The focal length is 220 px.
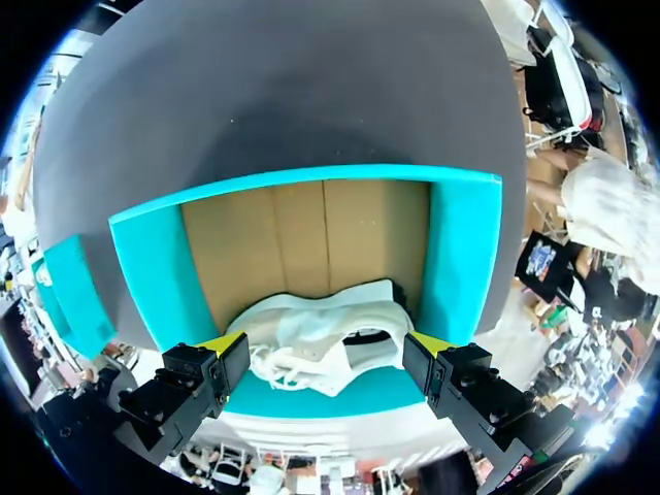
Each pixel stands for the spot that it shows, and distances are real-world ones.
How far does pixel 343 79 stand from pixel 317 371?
370mm

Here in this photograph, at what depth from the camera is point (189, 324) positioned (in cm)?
26.4

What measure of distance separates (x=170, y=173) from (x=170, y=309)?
199mm

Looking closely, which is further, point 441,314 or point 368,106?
point 441,314

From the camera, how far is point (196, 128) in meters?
0.232

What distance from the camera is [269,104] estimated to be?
0.751 feet

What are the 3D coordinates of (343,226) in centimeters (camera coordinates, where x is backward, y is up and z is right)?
(-28.4, 3.4, 2.1)

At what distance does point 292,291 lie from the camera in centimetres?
31.6

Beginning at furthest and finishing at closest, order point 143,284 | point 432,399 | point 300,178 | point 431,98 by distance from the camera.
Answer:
point 431,98, point 143,284, point 300,178, point 432,399

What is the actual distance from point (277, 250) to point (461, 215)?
0.234 m

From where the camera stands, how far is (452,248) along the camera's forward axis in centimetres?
22.8

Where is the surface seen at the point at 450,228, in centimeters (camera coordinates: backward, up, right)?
(-22.9, 2.9, 14.5)

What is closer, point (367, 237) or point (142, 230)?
point (142, 230)

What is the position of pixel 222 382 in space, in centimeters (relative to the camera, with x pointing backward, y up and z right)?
(-7.5, -5.6, -4.6)

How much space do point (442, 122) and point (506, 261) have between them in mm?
284

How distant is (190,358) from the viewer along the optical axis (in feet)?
0.210

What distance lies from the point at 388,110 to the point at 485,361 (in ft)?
0.945

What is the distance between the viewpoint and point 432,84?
0.710 feet

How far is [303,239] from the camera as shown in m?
0.289

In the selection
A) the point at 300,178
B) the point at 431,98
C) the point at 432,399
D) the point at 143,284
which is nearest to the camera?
the point at 432,399

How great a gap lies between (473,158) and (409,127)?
0.378ft

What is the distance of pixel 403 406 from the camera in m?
0.234

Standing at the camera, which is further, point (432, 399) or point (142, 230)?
point (142, 230)
